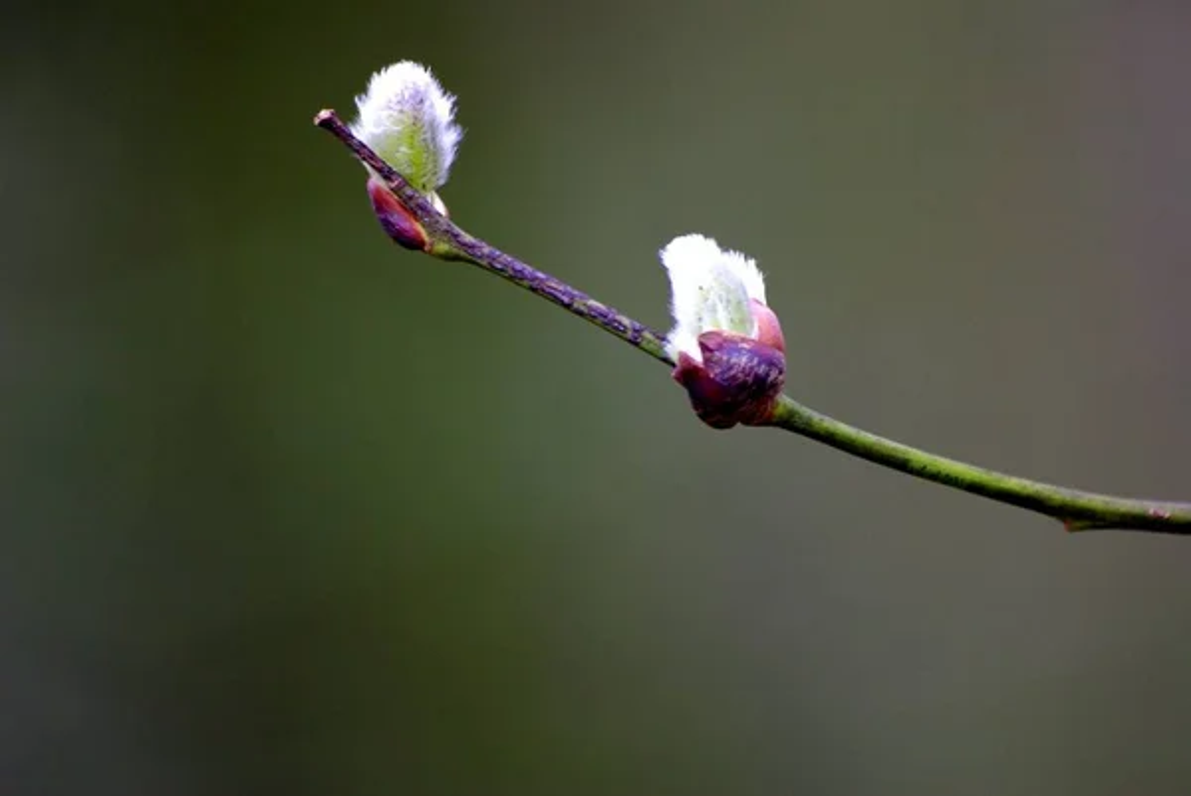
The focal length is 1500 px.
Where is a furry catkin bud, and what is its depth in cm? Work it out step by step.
Position in the image: (723, 334)
Edges: (695, 235), (747, 423)
Apparent size = sqrt((747 - 695)^2 + (423 - 235)^2) = 195 px
Real size ≈ 1.3 cm
Distance = focal length * real size / apparent size = 1500 * 1.3 / 195 = 10.0 cm
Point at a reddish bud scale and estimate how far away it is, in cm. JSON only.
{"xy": [737, 374], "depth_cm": 9.5}
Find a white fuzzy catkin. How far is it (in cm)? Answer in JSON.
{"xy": [409, 124], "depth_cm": 9.7}
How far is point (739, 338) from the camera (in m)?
0.097
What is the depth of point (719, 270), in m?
0.098
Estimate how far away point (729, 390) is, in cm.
9.5
